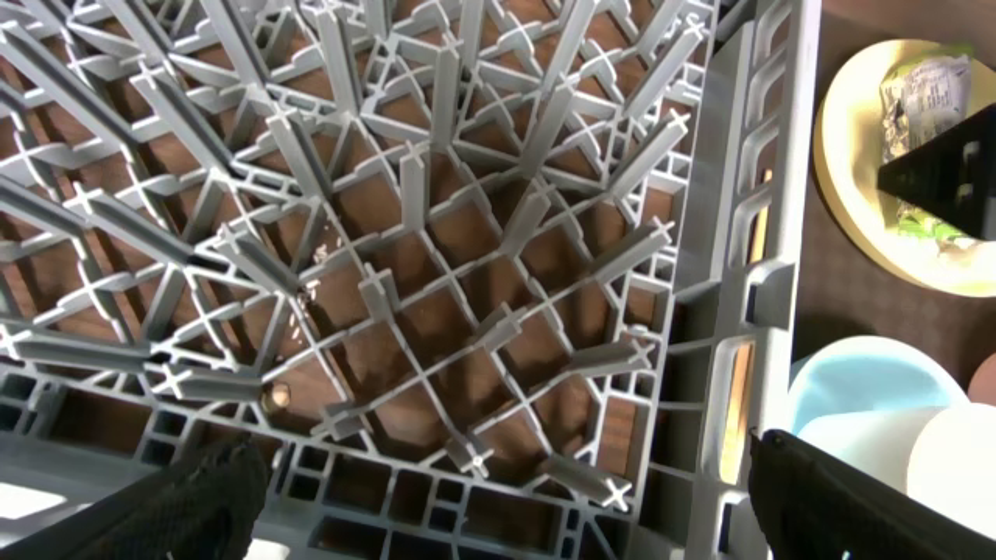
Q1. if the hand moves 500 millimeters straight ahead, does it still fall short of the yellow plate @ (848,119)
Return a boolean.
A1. False

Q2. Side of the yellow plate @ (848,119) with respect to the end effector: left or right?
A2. Right

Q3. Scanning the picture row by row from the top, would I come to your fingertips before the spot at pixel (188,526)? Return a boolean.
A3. True

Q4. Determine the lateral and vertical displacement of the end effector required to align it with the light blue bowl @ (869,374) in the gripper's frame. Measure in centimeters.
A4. Right 20 centimeters, down 9 centimeters

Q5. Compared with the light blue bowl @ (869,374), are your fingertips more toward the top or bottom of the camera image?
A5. Bottom

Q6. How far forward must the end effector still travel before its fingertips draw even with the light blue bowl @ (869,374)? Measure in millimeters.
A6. 152 millimeters

